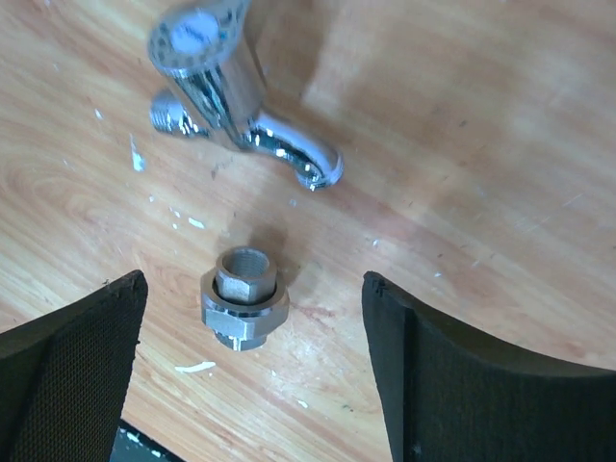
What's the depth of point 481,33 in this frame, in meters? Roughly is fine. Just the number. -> 0.14
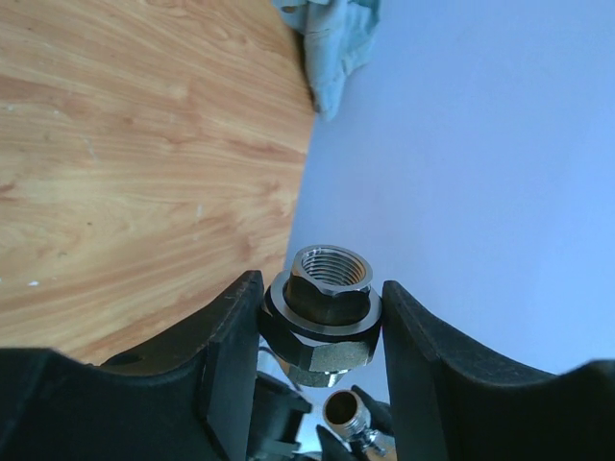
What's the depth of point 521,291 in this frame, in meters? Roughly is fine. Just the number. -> 0.69
